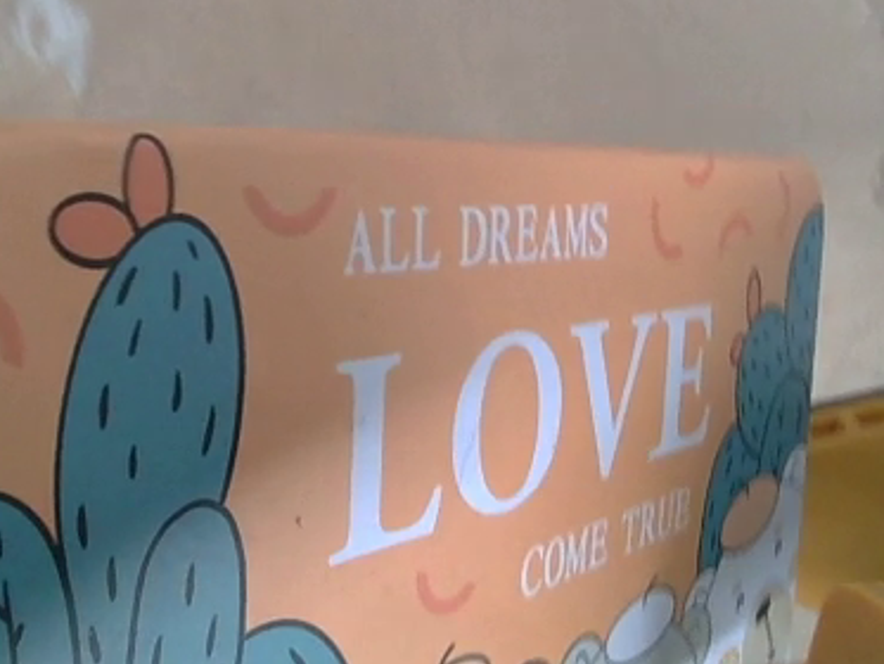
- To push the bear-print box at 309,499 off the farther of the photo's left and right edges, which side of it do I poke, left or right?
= left
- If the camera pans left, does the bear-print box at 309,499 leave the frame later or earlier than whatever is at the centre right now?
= later
